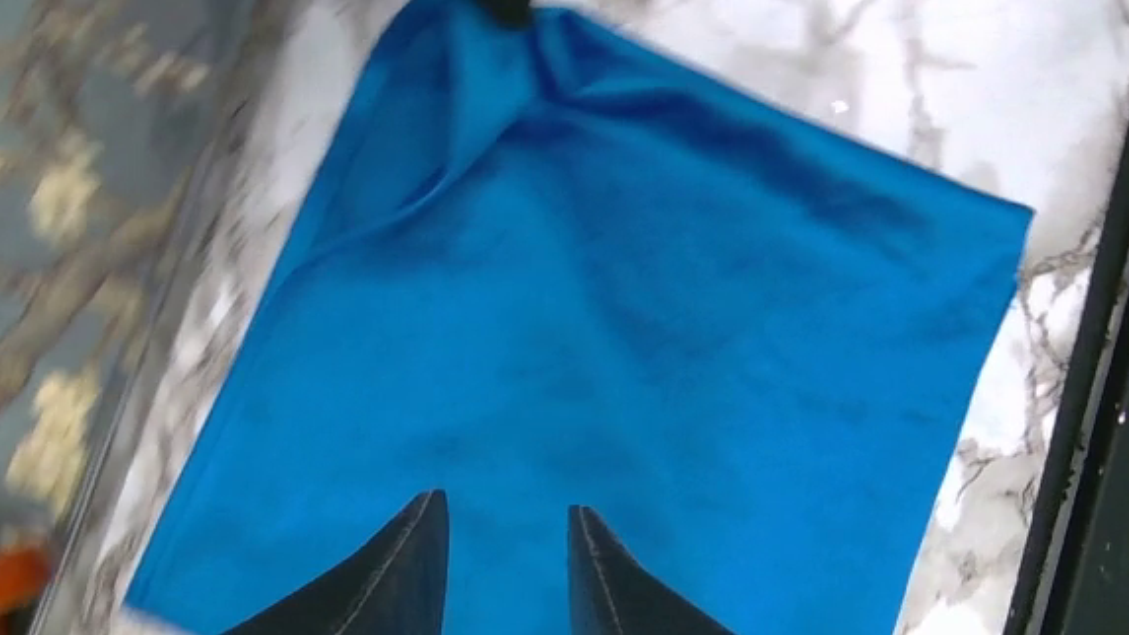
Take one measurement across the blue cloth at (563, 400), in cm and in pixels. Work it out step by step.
Physical span ≈ 24.1 cm
Endpoints: (274, 274), (913, 554)
Span in the image = √((913 - 274)² + (554 - 274)²) = 698 px
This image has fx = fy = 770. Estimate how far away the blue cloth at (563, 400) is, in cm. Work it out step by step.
Depth = focal length × physical span / span in the image = 770 × 24.1 / 698 = 26.6 cm
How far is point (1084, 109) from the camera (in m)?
0.289
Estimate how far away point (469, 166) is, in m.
0.266
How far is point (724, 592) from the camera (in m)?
0.262
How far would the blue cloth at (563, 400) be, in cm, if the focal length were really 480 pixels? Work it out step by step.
Depth = focal length × physical span / span in the image = 480 × 24.1 / 698 = 16.6 cm
